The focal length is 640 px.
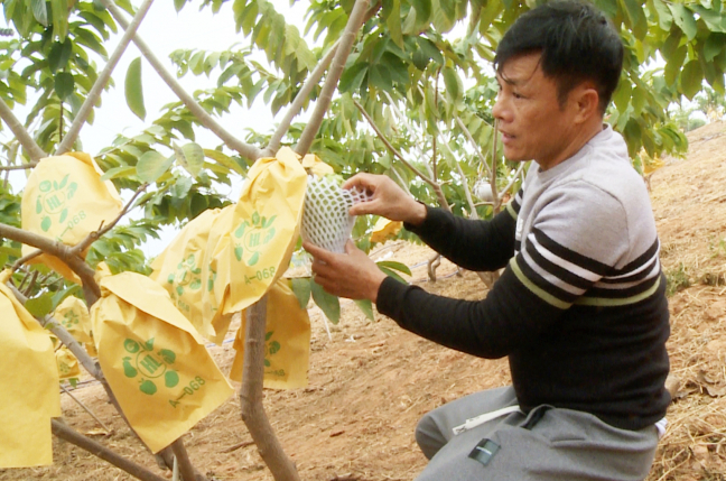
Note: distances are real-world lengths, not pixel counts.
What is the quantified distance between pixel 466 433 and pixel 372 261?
395mm

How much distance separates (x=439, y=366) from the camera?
149 inches

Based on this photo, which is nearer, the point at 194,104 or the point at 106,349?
the point at 106,349

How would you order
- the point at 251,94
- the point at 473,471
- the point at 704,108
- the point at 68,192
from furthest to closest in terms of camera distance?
the point at 704,108
the point at 251,94
the point at 68,192
the point at 473,471

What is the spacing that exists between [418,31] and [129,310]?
97 cm

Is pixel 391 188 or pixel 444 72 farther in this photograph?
pixel 444 72

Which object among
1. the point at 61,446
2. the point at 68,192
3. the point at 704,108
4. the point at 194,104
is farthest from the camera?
the point at 704,108

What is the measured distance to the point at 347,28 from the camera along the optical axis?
1455mm

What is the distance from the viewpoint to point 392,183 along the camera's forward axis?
1431mm

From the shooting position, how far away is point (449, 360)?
12.5 ft

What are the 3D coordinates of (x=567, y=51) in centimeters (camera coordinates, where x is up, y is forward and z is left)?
(32, 110, -35)

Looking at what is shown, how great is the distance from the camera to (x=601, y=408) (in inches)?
44.4

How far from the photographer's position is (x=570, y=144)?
1.19m

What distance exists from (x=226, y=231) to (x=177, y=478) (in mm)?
824

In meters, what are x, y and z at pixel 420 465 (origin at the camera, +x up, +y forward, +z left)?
(-0.82, 2.34, -0.21)

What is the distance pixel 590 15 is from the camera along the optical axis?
1136 mm

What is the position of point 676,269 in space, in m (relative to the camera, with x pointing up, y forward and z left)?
(-0.16, 3.58, -1.74)

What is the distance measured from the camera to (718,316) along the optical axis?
276 cm

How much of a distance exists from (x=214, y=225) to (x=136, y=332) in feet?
0.97

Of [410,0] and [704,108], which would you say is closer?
[410,0]

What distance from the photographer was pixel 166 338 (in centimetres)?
113

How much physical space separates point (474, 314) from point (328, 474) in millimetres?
1481

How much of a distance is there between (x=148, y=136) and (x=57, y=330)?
80 cm
